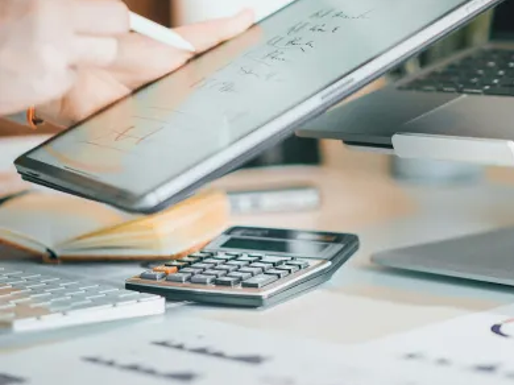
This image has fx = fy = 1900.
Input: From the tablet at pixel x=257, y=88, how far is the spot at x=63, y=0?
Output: roughly 125 mm
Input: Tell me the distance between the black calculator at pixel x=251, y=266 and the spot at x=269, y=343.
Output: roughly 116 mm
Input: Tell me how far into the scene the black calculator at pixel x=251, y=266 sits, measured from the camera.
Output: roughly 1122 mm
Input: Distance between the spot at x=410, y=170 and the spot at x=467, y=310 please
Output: roughly 495 mm
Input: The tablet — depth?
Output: roughly 1132 mm
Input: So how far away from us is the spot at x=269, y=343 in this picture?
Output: roughly 1013 mm
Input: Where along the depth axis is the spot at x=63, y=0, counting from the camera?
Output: roughly 1119 mm
